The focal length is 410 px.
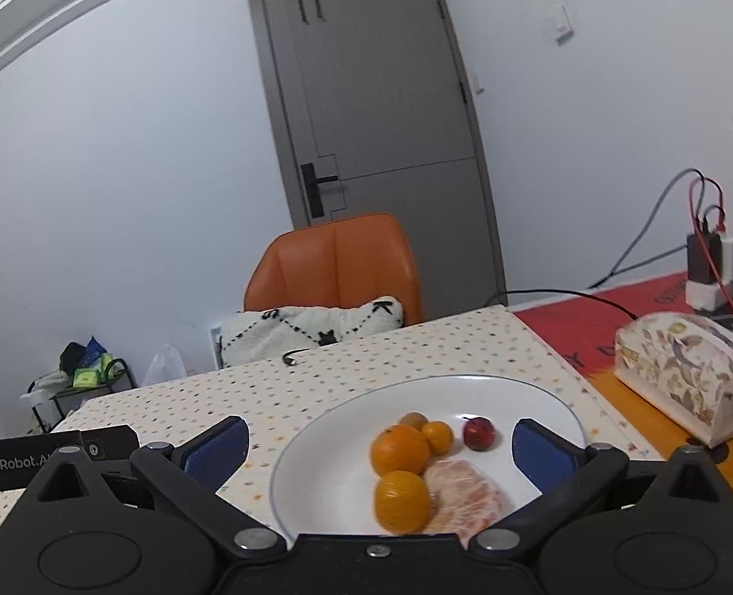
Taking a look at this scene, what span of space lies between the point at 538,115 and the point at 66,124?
208.0 centimetres

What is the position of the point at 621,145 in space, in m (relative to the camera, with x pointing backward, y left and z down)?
(-0.802, -0.602, -0.373)

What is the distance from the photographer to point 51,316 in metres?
1.705

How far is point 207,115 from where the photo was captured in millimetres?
1592

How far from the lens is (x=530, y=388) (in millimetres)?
285

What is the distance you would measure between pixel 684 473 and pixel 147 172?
1.975 m

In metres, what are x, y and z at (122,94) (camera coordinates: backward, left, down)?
(-1.522, 1.144, -0.967)

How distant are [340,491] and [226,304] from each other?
64.15 inches

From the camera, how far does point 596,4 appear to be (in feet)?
2.209

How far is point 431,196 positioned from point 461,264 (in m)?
0.332

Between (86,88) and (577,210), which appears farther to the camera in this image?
(86,88)

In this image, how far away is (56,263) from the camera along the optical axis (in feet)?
5.425

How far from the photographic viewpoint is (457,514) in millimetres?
200

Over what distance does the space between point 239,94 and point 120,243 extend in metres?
0.863

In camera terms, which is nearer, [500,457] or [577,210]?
[500,457]

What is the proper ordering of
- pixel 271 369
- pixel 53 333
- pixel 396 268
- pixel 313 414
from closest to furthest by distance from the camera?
pixel 313 414, pixel 271 369, pixel 396 268, pixel 53 333

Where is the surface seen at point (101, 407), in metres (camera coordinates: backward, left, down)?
(-0.535, 0.416, 0.166)

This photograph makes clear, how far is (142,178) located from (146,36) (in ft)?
2.382

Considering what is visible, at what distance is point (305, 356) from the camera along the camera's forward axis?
57.7 cm

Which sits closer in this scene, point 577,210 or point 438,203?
point 577,210

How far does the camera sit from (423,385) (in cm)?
33.8

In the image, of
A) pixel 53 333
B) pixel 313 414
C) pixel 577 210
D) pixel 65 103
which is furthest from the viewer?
pixel 53 333

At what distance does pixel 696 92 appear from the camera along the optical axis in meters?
0.511
